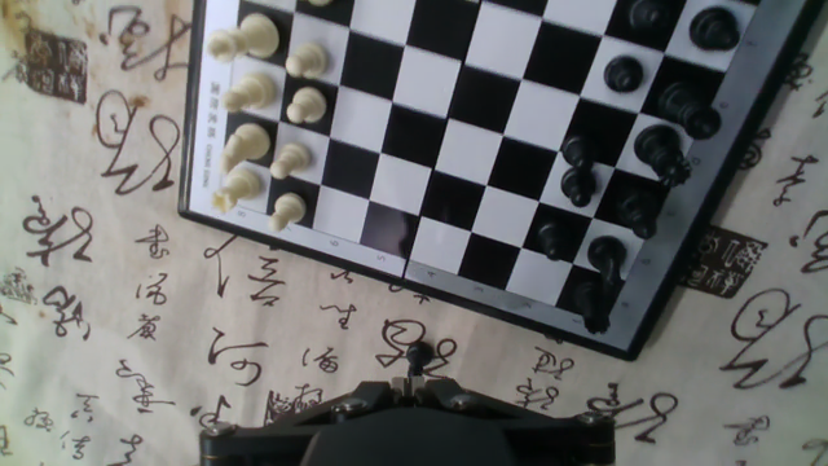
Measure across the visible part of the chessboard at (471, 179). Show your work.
True size ≈ 22.8 cm
Edge pixels: (183, 179), (729, 179)
Apparent size = 729 - 183 = 546 px
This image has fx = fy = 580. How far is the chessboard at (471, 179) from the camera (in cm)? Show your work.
Distance = focal length · true size / apparent size = 580 · 22.8 / 546 = 24.2 cm
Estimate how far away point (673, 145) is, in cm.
20.2
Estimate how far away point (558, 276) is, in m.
0.251
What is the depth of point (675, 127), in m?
0.216
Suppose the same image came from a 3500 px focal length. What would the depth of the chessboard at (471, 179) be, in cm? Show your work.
Distance = focal length · true size / apparent size = 3500 · 22.8 / 546 = 146.2 cm
